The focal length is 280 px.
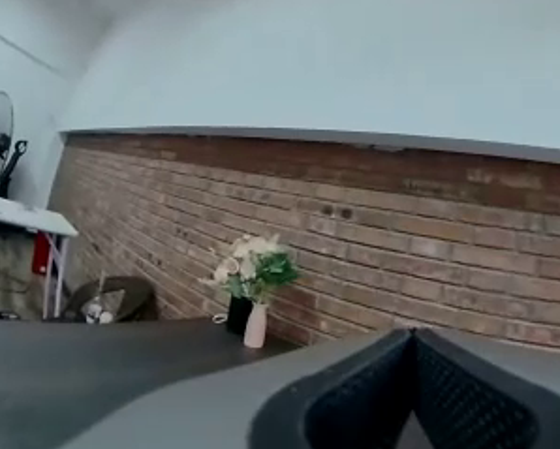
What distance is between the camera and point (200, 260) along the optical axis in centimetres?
133.2

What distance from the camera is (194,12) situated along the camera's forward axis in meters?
1.759

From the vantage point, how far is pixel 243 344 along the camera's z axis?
873mm

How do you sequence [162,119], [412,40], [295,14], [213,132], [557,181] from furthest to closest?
[162,119], [213,132], [295,14], [412,40], [557,181]

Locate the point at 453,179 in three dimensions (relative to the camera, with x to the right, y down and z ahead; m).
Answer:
(0.477, -0.122, 0.685)

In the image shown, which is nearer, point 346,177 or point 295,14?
point 346,177

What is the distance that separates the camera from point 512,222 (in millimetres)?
566

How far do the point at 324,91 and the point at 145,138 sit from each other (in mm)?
1526

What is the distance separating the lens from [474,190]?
643 millimetres

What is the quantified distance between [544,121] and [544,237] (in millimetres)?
310

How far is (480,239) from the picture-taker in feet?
2.034

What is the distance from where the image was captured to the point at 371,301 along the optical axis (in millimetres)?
804

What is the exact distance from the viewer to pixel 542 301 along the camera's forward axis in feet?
1.627

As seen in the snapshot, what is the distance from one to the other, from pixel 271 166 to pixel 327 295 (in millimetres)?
545

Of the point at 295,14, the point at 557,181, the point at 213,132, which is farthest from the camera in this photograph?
the point at 213,132

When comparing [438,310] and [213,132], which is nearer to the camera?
[438,310]

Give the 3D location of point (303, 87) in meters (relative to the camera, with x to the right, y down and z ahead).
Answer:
(0.056, -0.470, 0.937)

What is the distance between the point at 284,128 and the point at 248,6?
3.000ft

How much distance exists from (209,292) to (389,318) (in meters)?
0.775

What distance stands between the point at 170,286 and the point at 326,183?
3.116 feet

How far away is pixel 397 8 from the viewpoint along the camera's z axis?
2.446 feet

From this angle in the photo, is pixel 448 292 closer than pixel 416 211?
Yes

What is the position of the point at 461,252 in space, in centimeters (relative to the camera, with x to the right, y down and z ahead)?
(46.8, 9.0, 65.0)
